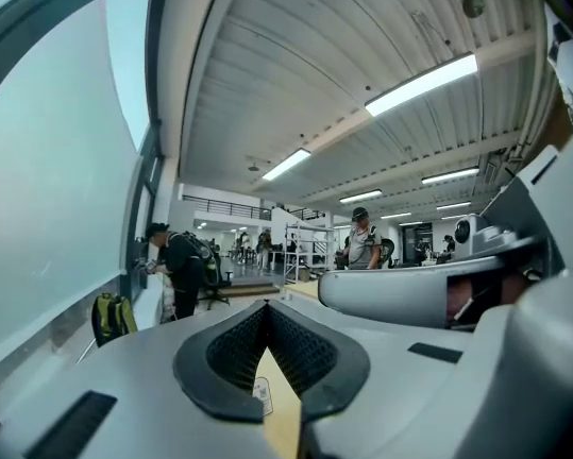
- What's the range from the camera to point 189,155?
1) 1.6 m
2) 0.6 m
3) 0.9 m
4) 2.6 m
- 4) 2.6 m
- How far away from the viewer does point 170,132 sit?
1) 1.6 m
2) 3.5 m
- 1) 1.6 m
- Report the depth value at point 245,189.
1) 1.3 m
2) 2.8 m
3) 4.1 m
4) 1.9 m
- 3) 4.1 m
